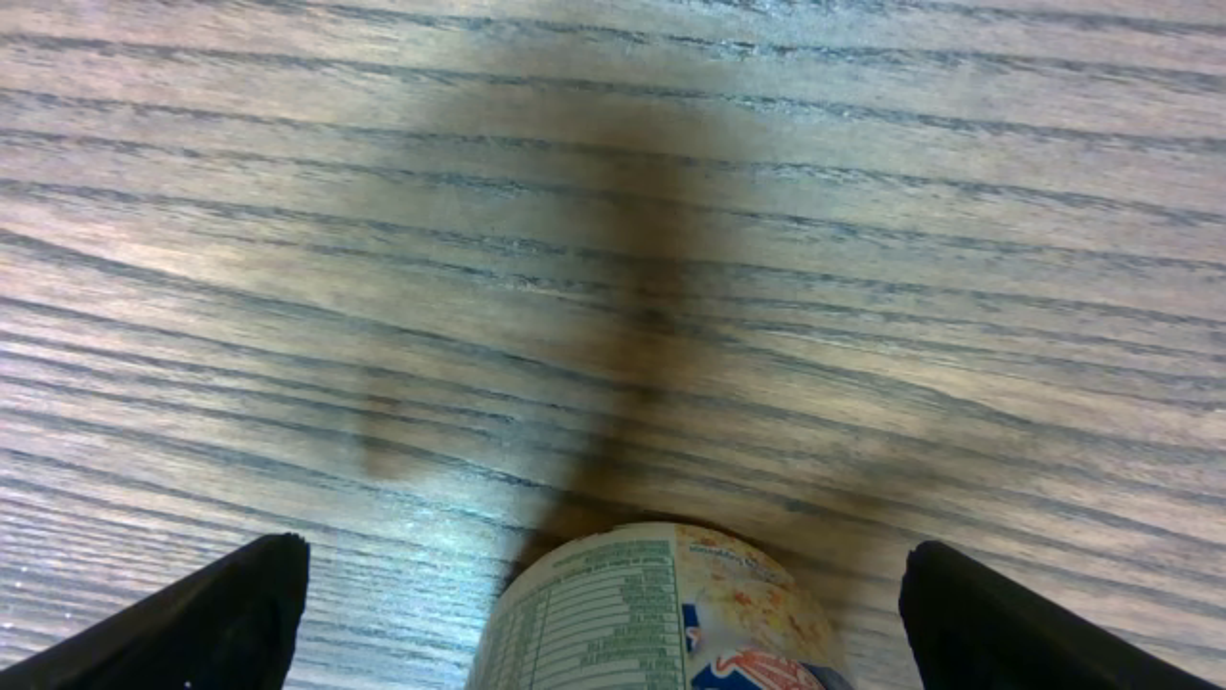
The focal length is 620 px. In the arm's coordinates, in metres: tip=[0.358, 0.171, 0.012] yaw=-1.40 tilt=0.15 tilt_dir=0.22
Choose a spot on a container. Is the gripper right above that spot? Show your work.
Container: pixel (658, 606)
Going straight down, the gripper lands at: (606, 570)
Gap right in the picture ≈ 0.007 m
Gap up in the picture ≈ -0.002 m
Picture right, in the arm's axes = (cos(yaw), sin(yaw)) = (cos(-1.40), sin(-1.40)) = (0.170, -0.985)
Picture up, in the arm's axes = (-sin(yaw), cos(yaw)) = (0.985, 0.170)
Move = gap right × picture right + gap up × picture up = 0.007 × (0.170, -0.985) + (-0.002) × (0.985, 0.170) = (-0.001, -0.007) m
Goal = tip + move = (0.358, 0.171) + (-0.001, -0.007) = (0.357, 0.164) m
Length of the move = √((-0.001)² + (-0.007)²) = 0.007 m
Lined up (within 0.02 m)? 0.007 < 0.02, so yes
